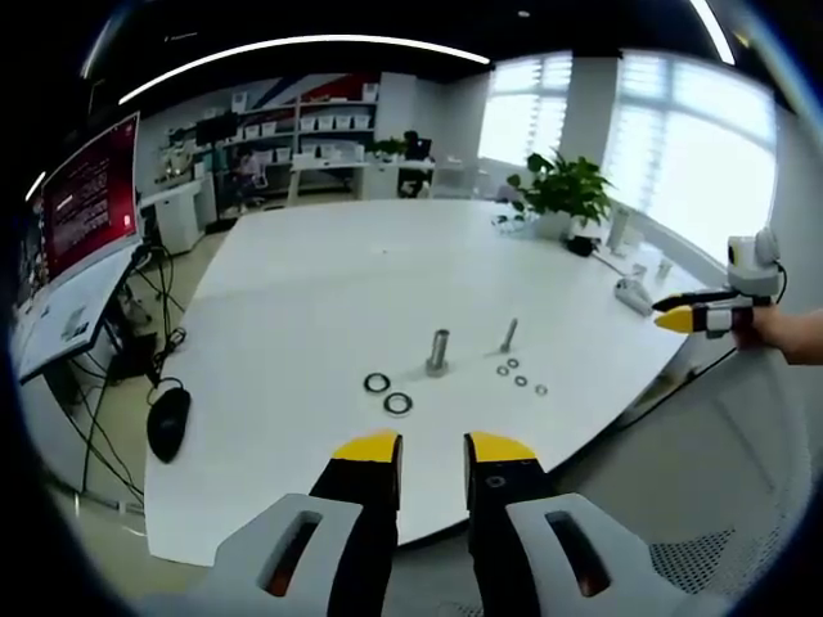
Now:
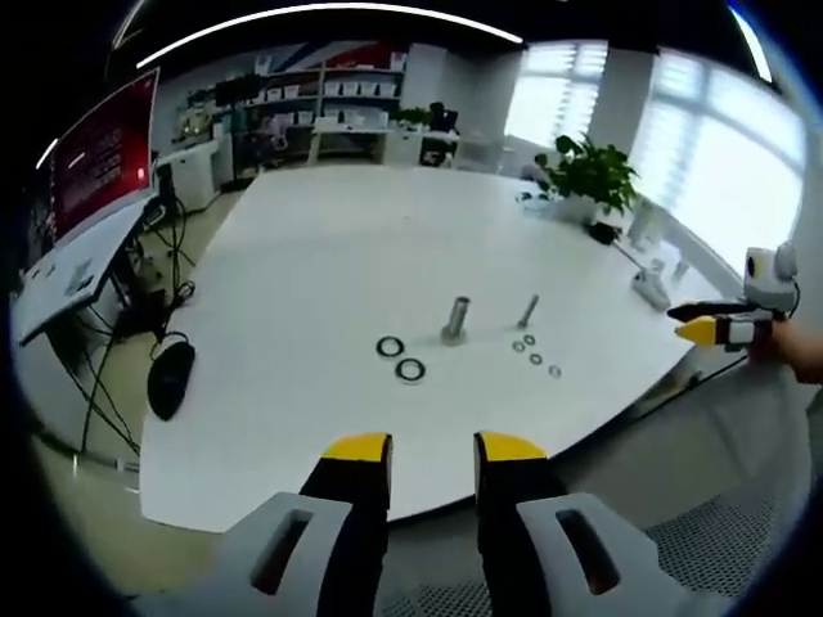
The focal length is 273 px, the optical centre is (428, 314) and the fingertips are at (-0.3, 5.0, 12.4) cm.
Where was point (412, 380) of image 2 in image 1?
[400, 413]
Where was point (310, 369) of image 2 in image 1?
[301, 409]
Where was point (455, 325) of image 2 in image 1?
[438, 357]
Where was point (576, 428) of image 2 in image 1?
[570, 443]
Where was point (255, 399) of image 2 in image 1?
[250, 439]
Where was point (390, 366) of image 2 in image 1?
[377, 402]
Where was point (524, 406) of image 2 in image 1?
[512, 428]
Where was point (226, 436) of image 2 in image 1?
[226, 475]
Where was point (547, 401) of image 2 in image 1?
[535, 420]
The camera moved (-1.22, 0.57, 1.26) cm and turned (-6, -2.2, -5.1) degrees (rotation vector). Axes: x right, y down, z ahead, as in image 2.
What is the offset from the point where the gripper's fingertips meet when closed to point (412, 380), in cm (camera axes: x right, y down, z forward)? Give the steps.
Match in image 1: (400, 413)
Lens distortion: small
Corrected for the turn = (400, 413) rotated by (6, 2.2, 5.1) degrees = (404, 379)
Shift in x = 404 - 412 = -8 px, too small to triangulate
Estimated depth ≈ 30.7 cm
Right of the camera ≈ -1.9 cm
Down from the camera ≈ 7.6 cm
From the fingertips = (right, down, depth) - fingertips = (-1.9, 7.6, 30.7) - (-0.3, 5.0, 12.4) = (-1.6, 2.6, 18.3) cm
Would the fingertips close on that exact spot? no
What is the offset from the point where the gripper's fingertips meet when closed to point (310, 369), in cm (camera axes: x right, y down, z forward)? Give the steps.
Match in image 1: (301, 409)
Lens distortion: too large to triangulate
Estimated depth ≈ 29.3 cm
Right of the camera ≈ -13.8 cm
Down from the camera ≈ 6.5 cm
From the fingertips = (right, down, depth) - fingertips = (-13.8, 6.5, 29.3) - (-0.3, 5.0, 12.4) = (-13.5, 1.5, 16.9) cm
Would the fingertips close on that exact spot? no
